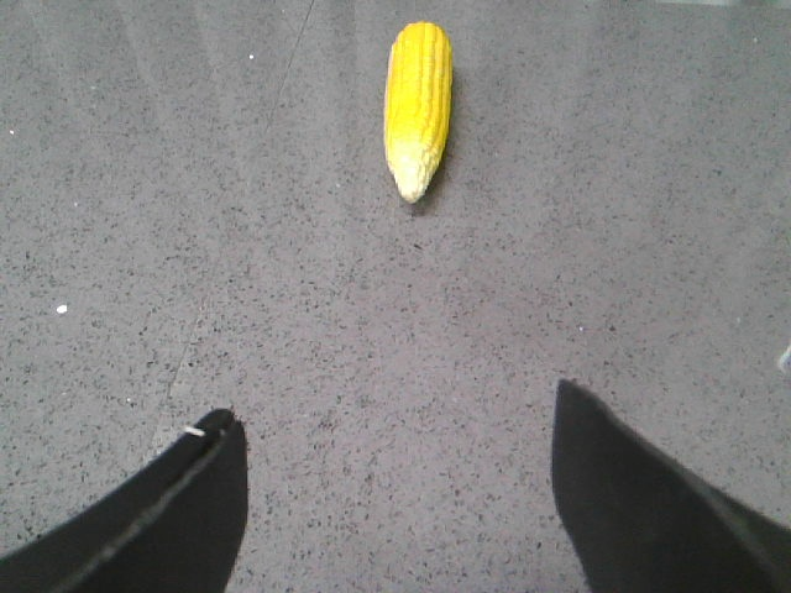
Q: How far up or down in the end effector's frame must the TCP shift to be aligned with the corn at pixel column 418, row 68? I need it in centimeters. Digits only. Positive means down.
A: -6.1
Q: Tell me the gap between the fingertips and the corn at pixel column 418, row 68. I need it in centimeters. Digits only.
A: 37.8
